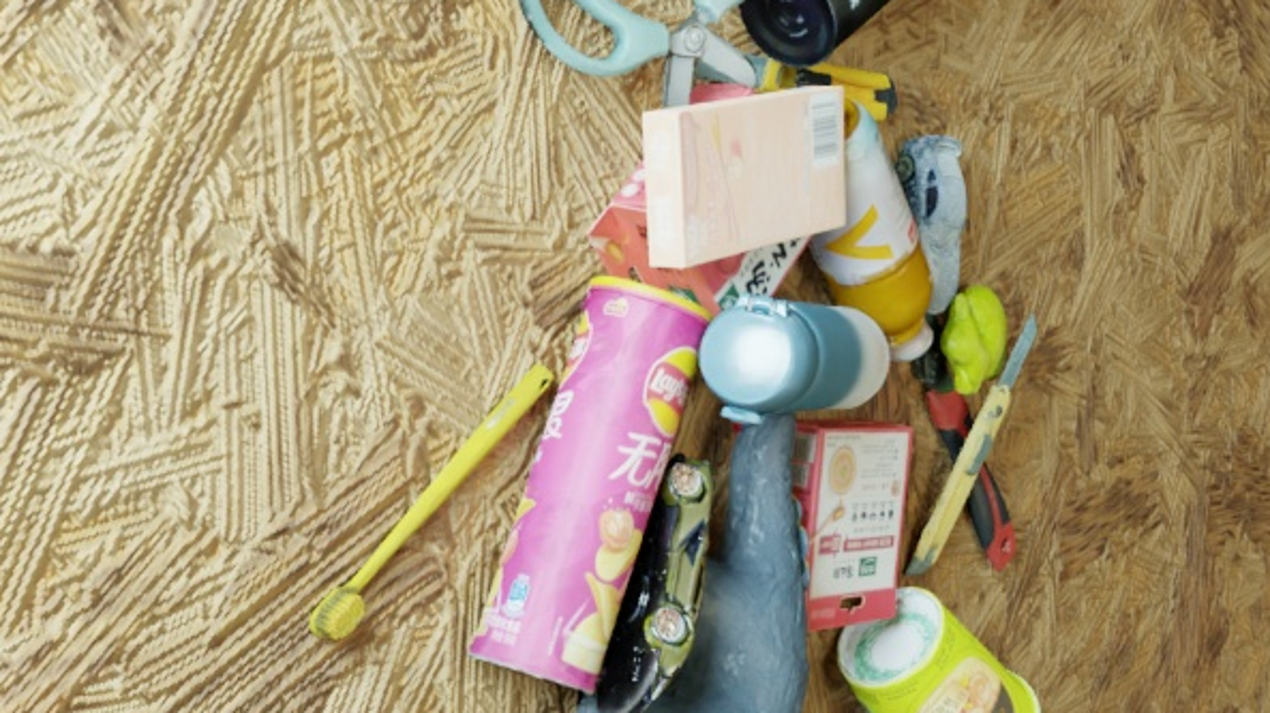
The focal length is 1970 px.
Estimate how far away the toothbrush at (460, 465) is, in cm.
99.1
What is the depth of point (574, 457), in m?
1.007
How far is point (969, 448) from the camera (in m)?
1.381
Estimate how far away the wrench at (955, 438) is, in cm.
140.1
